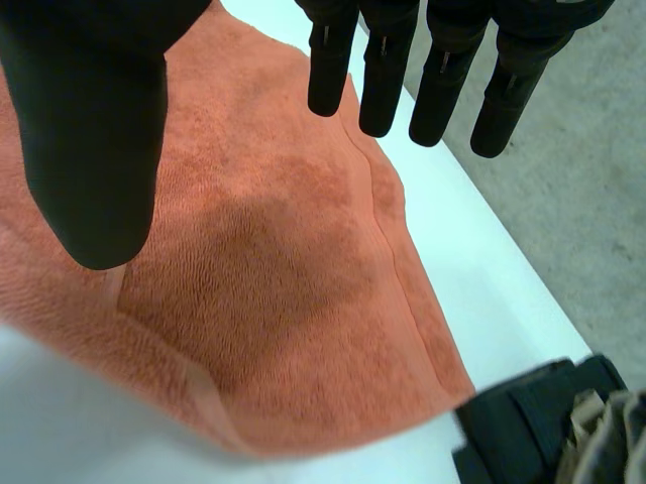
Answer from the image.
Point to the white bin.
I don't see a white bin.
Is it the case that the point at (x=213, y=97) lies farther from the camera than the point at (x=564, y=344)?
no
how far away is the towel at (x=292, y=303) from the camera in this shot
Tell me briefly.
It's roughly 0.246m from the lens.
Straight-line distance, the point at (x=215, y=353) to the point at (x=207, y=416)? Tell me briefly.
Straight line: 0.030m.
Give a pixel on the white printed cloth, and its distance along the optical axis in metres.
I can't answer that: there isn't a white printed cloth in the photo.
